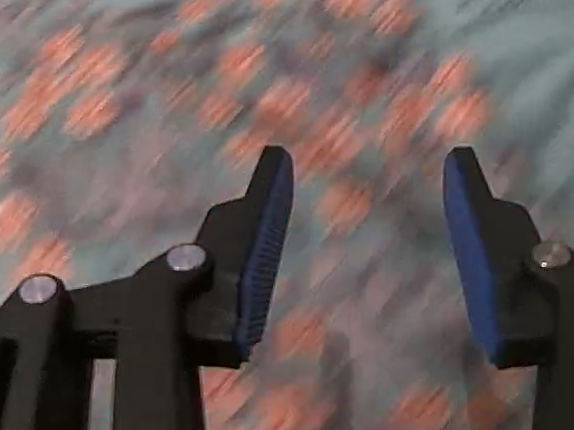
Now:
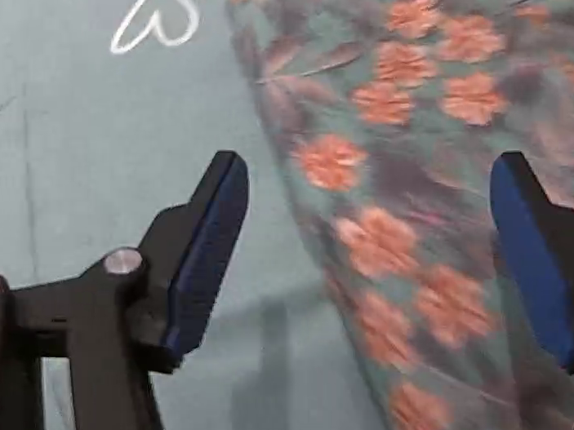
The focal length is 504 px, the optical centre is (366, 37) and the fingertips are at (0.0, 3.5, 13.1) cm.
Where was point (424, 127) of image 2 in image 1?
[44, 142]
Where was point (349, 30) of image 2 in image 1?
[8, 68]
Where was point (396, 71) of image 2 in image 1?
[34, 99]
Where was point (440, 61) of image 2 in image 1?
[68, 88]
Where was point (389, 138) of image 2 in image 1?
[18, 152]
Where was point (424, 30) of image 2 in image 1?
[62, 63]
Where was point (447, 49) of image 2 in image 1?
[75, 77]
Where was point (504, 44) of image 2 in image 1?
[119, 70]
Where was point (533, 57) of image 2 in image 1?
[141, 79]
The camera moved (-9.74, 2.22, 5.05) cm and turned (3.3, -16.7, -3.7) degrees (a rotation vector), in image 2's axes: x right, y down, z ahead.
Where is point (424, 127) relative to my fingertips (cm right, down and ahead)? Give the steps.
In image 1: (44, 142)
Lens distortion: too large to triangulate
Estimated depth ≈ 16.0 cm
Right of the camera = (x − centre x) × depth / focal length = (424 − 366) × 16.0 / 504 = 1.8 cm
Down from the camera = (y − centre y) × depth / focal length = (127 − 37) × 16.0 / 504 = 2.9 cm
From the fingertips = (right, down, depth) − fingertips = (1.8, 2.9, 16.0) − (0.0, 3.5, 13.1) = (1.8, -0.6, 2.9) cm
Between the fingers? no
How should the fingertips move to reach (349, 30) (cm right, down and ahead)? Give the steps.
In image 1: (8, 68)
Lens distortion: too large to triangulate
Estimated depth ≈ 18.2 cm
Right of the camera = (x − centre x) × depth / focal length = (349 − 366) × 18.2 / 504 = -0.6 cm
Down from the camera = (y − centre y) × depth / focal length = (30 − 37) × 18.2 / 504 = -0.3 cm
From the fingertips = (right, down, depth) − fingertips = (-0.6, -0.3, 18.2) − (0.0, 3.5, 13.1) = (-0.6, -3.8, 5.1) cm
Between the fingers? no
